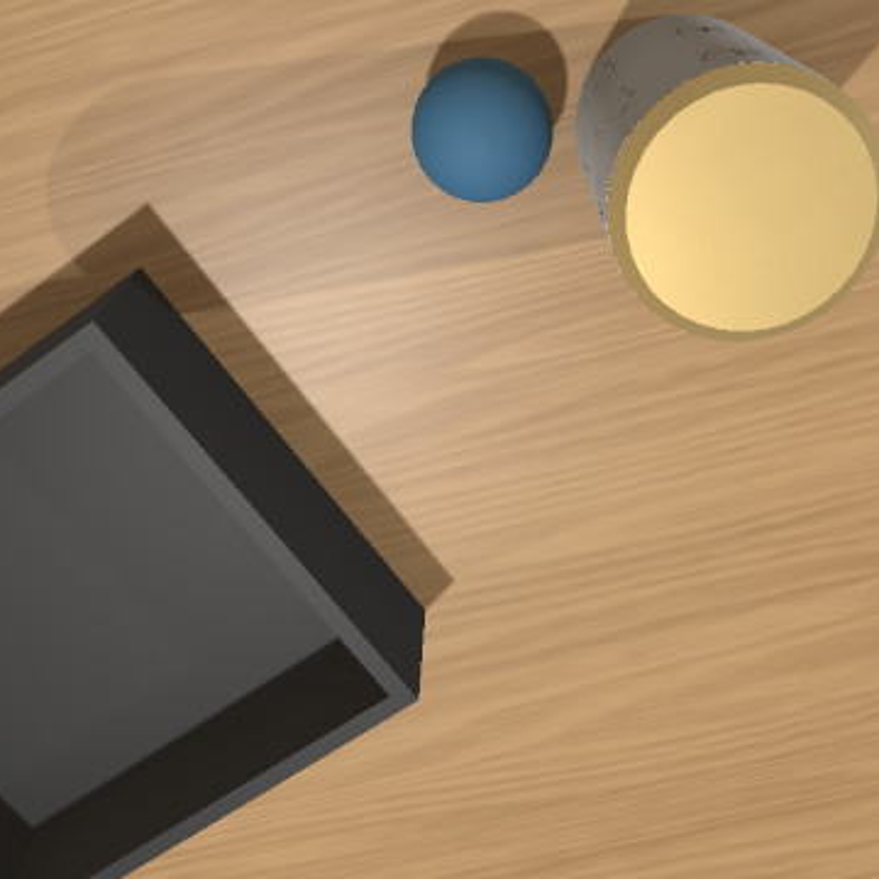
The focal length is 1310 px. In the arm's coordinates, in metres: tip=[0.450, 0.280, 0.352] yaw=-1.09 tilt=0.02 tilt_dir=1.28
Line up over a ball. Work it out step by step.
Ball: at (482, 130)
Going straight down, the gripper lands at: (465, 166)
Offset right in the image ~ 0.005 m
Offset up in the image ~ 0.011 m
Image right, in the arm's axes = (cos(yaw), sin(yaw)) = (cos(-1.09), sin(-1.09)) = (0.462, -0.887)
Image up, in the arm's axes = (-sin(yaw), cos(yaw)) = (0.887, 0.462)
Move = offset right * image right + offset up * image up = 0.005 * (0.462, -0.887) + 0.011 * (0.887, 0.462) = (0.012, 0.001) m
New position = tip + move = (0.450, 0.280) + (0.012, 0.001) = (0.462, 0.281) m
Length of the move = sqrt(0.012**2 + 0.001**2) = 0.012 m
Already lined up (within 0.02 m)? 0.012 < 0.02, so yes
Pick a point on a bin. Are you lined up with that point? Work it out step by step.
Bin: at (67, 614)
Going straight down, the gripper lands at: (465, 166)
Offset right in the image ~ -0.141 m
Offset up in the image ~ -0.178 m
Image right, in the arm's axes = (cos(yaw), sin(yaw)) = (cos(-1.09), sin(-1.09)) = (0.462, -0.887)
Image up, in the arm's axes = (-sin(yaw), cos(yaw)) = (0.887, 0.462)
Move = offset right * image right + offset up * image up = -0.141 * (0.462, -0.887) + (-0.178) * (0.887, 0.462) = (-0.223, 0.043) m
New position = tip + move = (0.450, 0.280) + (-0.223, 0.043) = (0.227, 0.323) m
Length of the move = sqrt((-0.223)**2 + 0.043**2) = 0.227 m
Lined up (within 0.02 m)? 0.227 >= 0.02, so no
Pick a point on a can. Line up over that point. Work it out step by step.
Can: at (728, 179)
Going straight down, the gripper lands at: (465, 166)
Offset right in the image ~ 0.061 m
Offset up in the image ~ 0.016 m
Image right, in the arm's axes = (cos(yaw), sin(yaw)) = (cos(-1.09), sin(-1.09)) = (0.462, -0.887)
Image up, in the arm's axes = (-sin(yaw), cos(yaw)) = (0.887, 0.462)
Move = offset right * image right + offset up * image up = 0.061 * (0.462, -0.887) + 0.016 * (0.887, 0.462) = (0.042, -0.047) m
New position = tip + move = (0.450, 0.280) + (0.042, -0.047) = (0.492, 0.233) m
Length of the move = sqrt(0.042**2 + (-0.047)**2) = 0.063 m
Already lined up (within 0.02 m)? 0.063 >= 0.02, so no
